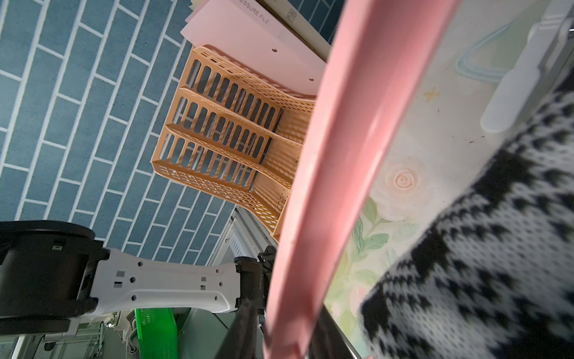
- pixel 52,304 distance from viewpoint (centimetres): 20.9
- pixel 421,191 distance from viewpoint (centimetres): 34.9
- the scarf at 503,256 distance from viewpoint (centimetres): 8.3
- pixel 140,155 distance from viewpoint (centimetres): 51.7
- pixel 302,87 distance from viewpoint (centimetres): 46.8
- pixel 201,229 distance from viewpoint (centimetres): 67.8
